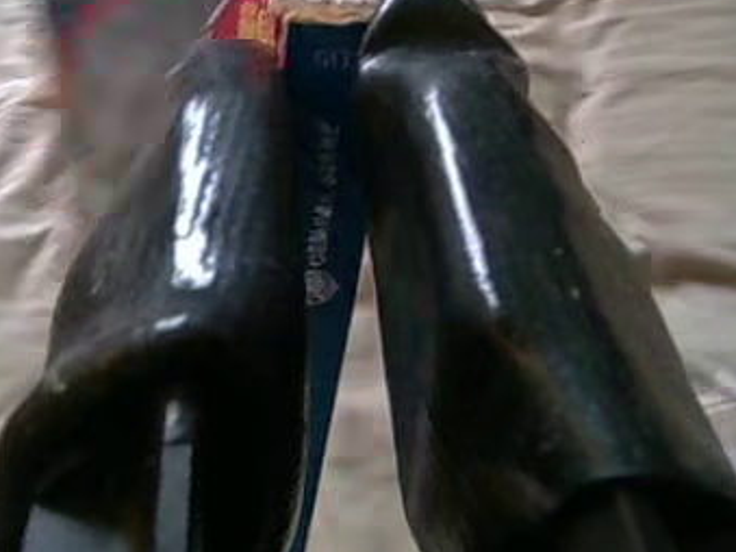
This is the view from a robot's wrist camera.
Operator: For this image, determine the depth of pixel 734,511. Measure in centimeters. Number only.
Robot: 7.5
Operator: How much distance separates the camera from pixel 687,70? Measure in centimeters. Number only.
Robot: 48.3
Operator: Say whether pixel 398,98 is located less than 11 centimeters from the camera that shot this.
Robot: yes
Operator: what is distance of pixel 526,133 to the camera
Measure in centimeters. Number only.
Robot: 7.1
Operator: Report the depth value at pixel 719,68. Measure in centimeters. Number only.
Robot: 48.1
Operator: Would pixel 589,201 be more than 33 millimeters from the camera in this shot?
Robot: yes
